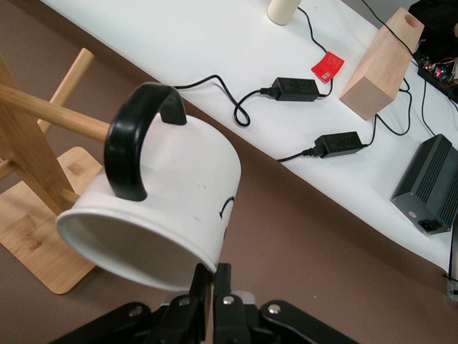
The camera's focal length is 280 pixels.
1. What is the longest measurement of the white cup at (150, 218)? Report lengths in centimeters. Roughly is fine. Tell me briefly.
It's about 11 centimetres long.
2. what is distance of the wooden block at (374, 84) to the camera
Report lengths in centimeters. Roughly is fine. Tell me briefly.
I'd estimate 65 centimetres.
